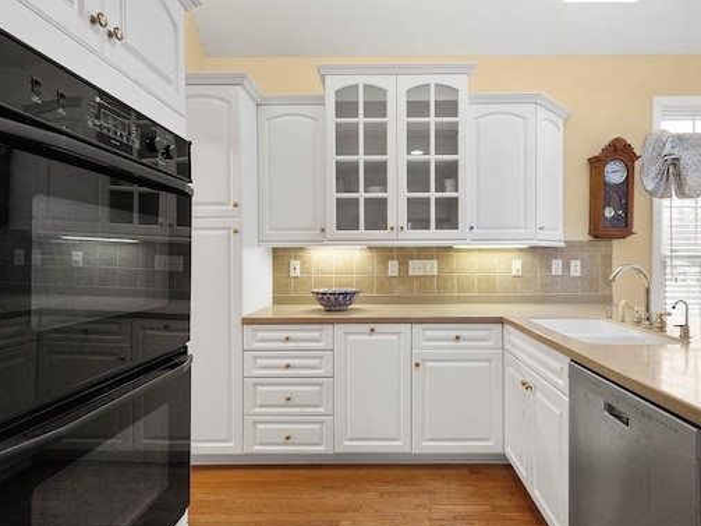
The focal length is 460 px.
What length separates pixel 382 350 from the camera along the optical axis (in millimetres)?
2584

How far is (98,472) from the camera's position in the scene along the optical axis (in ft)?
3.23

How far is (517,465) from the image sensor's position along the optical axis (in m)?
2.28

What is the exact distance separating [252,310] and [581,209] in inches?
89.7

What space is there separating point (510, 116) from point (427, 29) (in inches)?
31.5

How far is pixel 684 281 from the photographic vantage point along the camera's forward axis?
9.90 feet

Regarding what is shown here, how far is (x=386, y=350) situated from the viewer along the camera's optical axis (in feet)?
8.47

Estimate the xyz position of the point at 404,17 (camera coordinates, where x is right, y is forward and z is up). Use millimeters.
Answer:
(351, 2889, 1574)

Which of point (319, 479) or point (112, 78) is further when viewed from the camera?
point (319, 479)

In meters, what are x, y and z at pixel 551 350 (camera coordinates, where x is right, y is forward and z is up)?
(0.81, 1.81, -0.35)

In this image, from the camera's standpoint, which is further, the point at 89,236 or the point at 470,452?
the point at 470,452

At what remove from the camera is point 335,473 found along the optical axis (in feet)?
8.41

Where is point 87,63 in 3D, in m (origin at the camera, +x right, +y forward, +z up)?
(-0.55, 0.98, 0.42)

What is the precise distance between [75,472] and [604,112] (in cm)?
341

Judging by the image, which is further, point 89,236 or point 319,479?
point 319,479

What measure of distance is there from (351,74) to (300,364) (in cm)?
174

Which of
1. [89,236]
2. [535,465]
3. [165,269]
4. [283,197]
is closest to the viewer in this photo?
[89,236]

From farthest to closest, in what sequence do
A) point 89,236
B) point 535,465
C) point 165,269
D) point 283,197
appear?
point 283,197 → point 535,465 → point 165,269 → point 89,236

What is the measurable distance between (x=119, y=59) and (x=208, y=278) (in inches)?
63.6

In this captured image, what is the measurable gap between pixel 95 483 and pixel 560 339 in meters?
1.53

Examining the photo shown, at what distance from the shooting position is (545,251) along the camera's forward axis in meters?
3.07

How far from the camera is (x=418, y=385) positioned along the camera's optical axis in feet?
8.44

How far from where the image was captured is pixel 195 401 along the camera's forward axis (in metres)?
2.64
